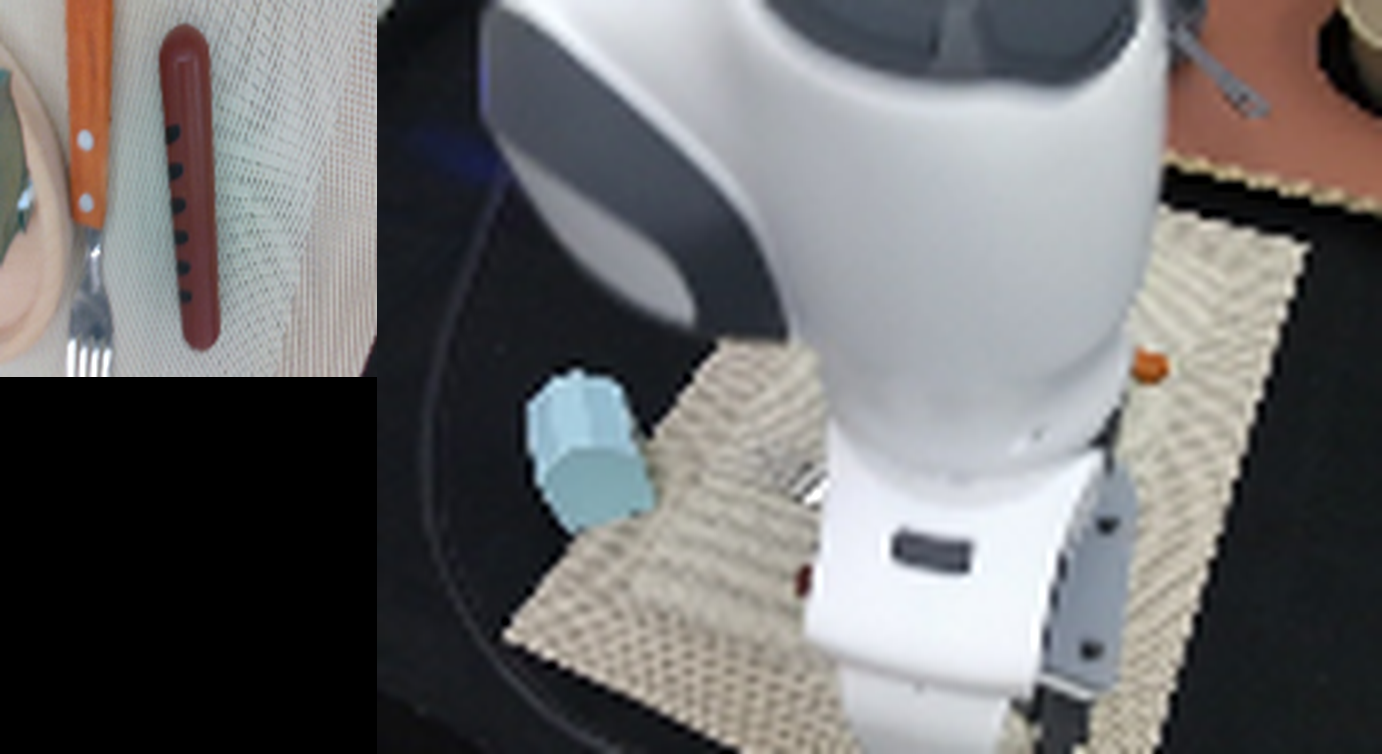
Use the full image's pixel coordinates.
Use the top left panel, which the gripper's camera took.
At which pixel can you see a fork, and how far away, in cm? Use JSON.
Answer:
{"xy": [86, 163], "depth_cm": 11.8}

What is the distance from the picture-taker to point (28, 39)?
0.12 metres

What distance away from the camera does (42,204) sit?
0.399 feet

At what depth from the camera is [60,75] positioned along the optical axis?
11.9cm

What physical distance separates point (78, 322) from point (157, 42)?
0.09 metres

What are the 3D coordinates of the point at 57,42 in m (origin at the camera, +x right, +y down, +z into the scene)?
(-0.042, -0.036, 0.117)

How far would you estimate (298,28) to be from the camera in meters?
0.11

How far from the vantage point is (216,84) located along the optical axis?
116 mm

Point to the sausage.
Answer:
(190,184)

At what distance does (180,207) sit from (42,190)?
0.05 meters

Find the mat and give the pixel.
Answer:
(310,222)

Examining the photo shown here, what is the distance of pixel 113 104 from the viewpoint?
11.8 centimetres

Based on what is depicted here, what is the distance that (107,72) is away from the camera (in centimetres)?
11.0

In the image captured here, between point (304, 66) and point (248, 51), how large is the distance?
19 millimetres

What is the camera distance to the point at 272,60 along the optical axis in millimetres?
115

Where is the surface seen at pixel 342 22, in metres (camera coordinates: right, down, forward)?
(0.048, -0.040, 0.113)
